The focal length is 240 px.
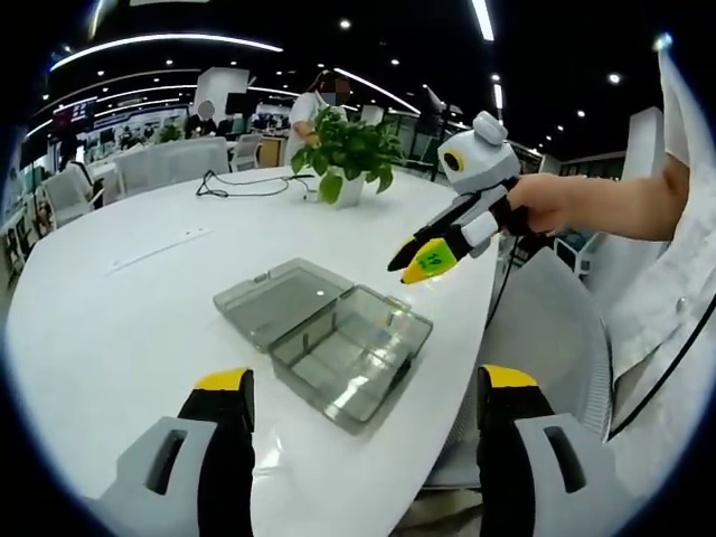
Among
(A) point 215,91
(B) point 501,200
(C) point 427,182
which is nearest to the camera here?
(B) point 501,200

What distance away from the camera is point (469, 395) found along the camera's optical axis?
248 millimetres

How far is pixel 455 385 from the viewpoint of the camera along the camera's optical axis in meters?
0.252

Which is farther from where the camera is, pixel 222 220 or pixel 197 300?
pixel 222 220

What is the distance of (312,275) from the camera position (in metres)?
0.354

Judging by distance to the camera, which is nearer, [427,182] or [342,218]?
[342,218]

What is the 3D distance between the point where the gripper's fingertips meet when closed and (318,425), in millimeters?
126

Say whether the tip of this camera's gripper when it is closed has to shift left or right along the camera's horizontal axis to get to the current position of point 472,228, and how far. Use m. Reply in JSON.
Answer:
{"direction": "right", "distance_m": 0.092}

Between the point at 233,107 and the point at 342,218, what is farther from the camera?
the point at 233,107

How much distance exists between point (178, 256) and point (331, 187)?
457 mm

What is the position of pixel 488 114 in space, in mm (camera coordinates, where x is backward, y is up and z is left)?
(-177, 156, -127)

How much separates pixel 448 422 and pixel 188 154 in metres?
1.340

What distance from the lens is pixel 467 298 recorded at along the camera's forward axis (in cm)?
42.5

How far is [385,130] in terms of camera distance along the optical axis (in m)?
0.634

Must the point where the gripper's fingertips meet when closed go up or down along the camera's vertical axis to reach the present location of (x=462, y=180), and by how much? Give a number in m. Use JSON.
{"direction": "up", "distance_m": 0.153}

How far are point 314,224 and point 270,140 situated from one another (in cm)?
451.4

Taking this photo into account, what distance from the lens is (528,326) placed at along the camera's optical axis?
283 mm

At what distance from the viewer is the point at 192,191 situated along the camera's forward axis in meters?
0.677

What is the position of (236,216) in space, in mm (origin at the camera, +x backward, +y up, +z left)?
(-547, 136, 332)

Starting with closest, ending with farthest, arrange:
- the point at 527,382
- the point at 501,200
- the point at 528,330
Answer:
the point at 527,382 → the point at 501,200 → the point at 528,330

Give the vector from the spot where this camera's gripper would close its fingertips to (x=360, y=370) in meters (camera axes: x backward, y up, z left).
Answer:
(-0.138, -0.059, 0.006)

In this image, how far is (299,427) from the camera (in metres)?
0.180

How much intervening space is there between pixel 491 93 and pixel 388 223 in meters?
4.614

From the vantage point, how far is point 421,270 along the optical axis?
0.205 m

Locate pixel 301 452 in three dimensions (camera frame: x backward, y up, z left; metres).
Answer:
(-0.159, -0.166, 0.055)

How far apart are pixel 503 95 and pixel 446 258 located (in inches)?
194.77

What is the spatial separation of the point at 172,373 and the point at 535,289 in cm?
54.2
